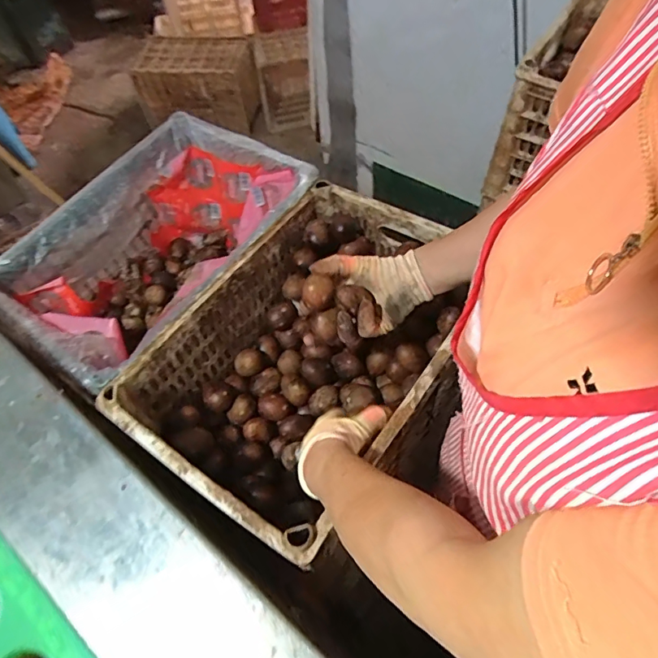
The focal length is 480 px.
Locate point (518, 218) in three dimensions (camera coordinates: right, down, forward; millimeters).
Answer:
(108, -63, 276)

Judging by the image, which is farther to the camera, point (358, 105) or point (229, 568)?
point (358, 105)

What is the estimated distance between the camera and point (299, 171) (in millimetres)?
719

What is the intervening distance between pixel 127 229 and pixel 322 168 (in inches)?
47.98

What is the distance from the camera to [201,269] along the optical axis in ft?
2.480

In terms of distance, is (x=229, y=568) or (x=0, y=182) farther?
(x=0, y=182)

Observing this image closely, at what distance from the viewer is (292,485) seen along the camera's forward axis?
631 millimetres

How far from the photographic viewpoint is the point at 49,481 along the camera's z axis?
0.461m

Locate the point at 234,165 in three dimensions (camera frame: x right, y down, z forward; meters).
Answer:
(-0.155, -0.269, 0.794)

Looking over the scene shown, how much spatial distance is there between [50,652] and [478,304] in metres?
0.448

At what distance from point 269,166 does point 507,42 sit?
0.630 m

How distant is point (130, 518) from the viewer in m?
0.442

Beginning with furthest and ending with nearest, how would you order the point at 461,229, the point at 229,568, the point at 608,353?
the point at 461,229, the point at 229,568, the point at 608,353

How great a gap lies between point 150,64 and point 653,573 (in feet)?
7.253

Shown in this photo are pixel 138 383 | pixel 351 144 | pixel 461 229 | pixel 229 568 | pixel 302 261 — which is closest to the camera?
pixel 229 568

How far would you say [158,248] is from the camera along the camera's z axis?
882 mm

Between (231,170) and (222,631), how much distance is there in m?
0.658

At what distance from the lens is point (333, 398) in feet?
2.235

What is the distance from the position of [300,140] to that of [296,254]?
1.430 metres

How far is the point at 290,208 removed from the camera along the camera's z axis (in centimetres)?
69.3

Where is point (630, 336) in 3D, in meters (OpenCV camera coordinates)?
(0.110, 0.003, 0.176)

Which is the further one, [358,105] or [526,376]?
[358,105]

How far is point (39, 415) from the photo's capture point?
19.72 inches
